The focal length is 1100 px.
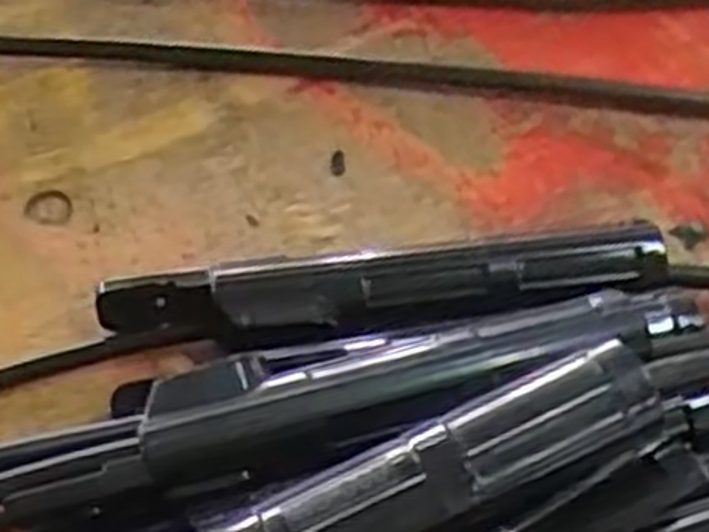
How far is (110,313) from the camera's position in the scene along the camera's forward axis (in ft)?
1.240

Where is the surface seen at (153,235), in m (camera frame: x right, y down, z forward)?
(-0.077, -0.012, 0.414)

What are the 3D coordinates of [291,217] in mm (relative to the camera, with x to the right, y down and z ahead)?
(-24, -19, 422)

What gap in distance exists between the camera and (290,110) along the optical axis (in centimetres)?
45.2

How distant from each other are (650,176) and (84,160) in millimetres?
220

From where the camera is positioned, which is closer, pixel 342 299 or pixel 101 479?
pixel 101 479

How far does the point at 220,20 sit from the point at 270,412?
225 mm

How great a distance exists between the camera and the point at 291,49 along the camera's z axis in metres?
0.468

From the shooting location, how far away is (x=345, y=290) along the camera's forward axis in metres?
0.371

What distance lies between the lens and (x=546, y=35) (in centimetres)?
47.8

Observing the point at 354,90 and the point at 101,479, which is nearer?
the point at 101,479

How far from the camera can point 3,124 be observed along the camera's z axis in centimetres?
44.4

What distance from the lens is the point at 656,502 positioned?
28.7 centimetres

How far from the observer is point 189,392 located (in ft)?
0.997

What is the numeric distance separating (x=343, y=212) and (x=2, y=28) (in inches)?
6.82

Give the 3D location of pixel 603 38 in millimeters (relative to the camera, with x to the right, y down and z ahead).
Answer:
(100, -93, 479)

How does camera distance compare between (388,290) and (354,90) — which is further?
(354,90)

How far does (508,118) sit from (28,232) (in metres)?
0.196

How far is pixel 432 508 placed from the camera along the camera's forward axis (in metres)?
0.270

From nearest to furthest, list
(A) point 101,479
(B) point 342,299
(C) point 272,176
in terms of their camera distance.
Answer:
(A) point 101,479
(B) point 342,299
(C) point 272,176

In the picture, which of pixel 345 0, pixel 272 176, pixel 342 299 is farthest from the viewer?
pixel 345 0

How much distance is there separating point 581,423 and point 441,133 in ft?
0.622

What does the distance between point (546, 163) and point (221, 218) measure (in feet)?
0.423
